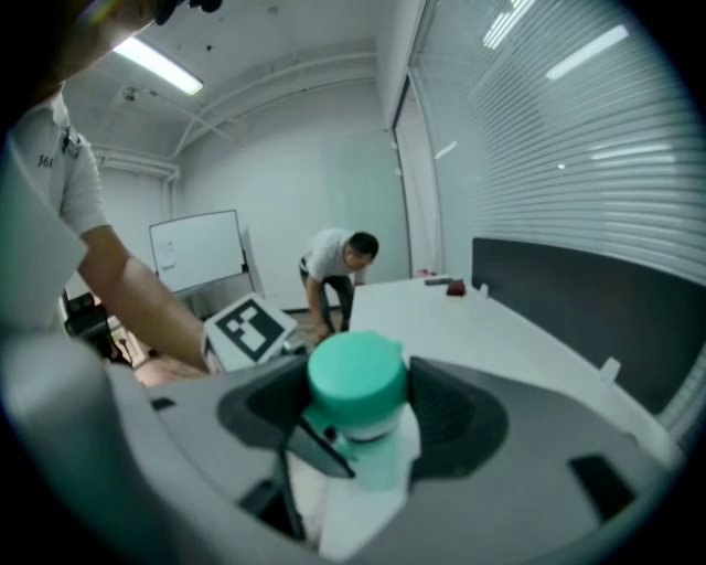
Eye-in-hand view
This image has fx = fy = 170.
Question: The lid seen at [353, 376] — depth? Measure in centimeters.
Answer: The camera is 7.8 centimeters from the lid seen at [353, 376].

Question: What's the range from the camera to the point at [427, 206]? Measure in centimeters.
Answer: That's 208.1 centimeters.

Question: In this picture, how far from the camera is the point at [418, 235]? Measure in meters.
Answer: 2.298 meters, roughly.

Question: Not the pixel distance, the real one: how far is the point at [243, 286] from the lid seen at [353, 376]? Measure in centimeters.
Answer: Somewhere around 287.8 centimeters.

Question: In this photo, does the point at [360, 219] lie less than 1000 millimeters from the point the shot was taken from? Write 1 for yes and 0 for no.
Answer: 0

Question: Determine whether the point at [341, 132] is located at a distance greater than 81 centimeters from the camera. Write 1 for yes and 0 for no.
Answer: 1

